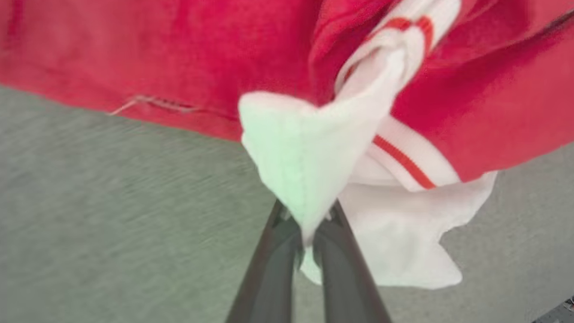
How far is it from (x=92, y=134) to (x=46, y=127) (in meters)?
0.019

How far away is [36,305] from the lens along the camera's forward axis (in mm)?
141

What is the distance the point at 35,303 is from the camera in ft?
0.463

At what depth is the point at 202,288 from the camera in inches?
5.76

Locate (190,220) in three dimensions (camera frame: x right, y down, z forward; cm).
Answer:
(-4.4, 2.6, 13.9)

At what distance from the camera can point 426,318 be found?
0.554ft

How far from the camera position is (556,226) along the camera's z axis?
0.164 metres

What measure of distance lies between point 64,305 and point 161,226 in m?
0.057

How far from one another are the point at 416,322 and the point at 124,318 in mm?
152

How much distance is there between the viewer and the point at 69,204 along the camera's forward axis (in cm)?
13.4

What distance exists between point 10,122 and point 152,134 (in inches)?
2.34

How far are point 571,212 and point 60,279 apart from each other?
27.6 cm

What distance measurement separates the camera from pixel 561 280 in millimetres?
176

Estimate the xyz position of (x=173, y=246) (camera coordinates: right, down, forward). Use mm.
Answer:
(-51, 38, 141)

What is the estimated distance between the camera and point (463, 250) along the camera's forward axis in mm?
160

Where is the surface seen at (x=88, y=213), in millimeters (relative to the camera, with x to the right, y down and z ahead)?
(-86, 23, 136)

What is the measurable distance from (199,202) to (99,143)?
0.049 m

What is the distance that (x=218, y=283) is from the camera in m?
0.146
